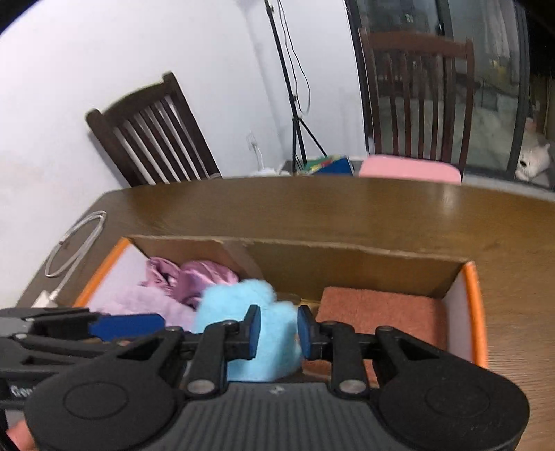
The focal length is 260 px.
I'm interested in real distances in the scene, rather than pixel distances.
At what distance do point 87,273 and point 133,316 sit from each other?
300 mm

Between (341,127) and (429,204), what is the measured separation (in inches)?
57.61

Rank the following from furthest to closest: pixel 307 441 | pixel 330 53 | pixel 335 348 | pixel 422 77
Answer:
pixel 330 53
pixel 422 77
pixel 335 348
pixel 307 441

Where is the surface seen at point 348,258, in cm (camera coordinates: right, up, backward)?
(5.0, -0.6, -18.2)

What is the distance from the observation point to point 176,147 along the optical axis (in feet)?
2.62

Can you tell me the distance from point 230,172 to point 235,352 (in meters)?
1.25

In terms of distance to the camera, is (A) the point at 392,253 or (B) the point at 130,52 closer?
(A) the point at 392,253

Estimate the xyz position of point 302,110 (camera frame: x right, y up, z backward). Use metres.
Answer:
(0.152, 0.892, -1.464)

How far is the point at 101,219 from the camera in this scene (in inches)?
18.56

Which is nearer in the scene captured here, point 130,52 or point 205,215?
point 205,215

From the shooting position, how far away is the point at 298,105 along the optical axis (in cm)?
142.6

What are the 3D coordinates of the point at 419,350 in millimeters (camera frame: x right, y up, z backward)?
(48, -34, -73)

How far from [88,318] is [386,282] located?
0.22 m

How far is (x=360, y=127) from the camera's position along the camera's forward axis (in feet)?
4.91

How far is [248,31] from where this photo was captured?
1.15 meters

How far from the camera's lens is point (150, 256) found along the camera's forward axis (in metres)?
0.27

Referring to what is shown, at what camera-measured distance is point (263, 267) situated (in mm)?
217

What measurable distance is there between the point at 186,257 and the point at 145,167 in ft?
1.93

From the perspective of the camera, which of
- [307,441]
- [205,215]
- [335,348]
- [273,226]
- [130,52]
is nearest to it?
[307,441]

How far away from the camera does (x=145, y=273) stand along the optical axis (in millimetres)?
266

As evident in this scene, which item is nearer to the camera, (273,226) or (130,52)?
(273,226)

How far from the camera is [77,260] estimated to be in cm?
39.2
